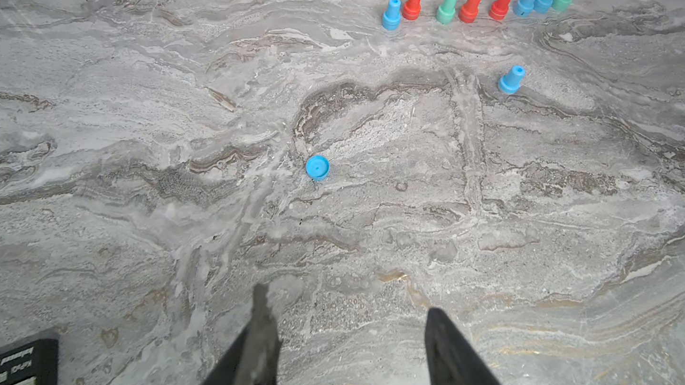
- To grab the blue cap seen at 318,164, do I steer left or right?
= left
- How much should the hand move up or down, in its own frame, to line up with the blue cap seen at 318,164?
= Down: 9.1 cm.
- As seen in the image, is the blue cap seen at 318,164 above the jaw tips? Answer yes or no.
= Yes.
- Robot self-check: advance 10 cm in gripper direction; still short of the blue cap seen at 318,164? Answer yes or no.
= Yes.
